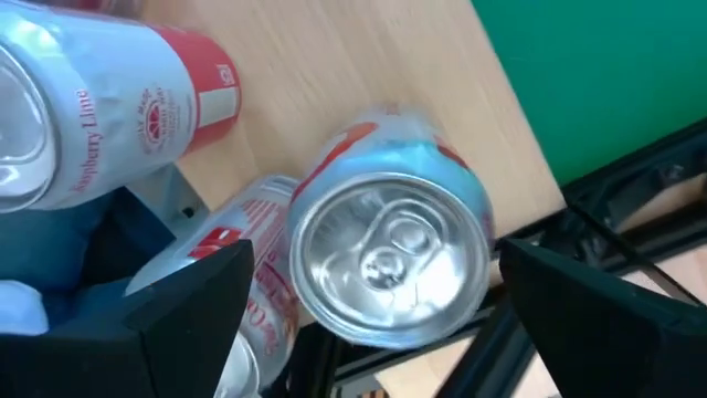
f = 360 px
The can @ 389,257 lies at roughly 100 mm from the camera.
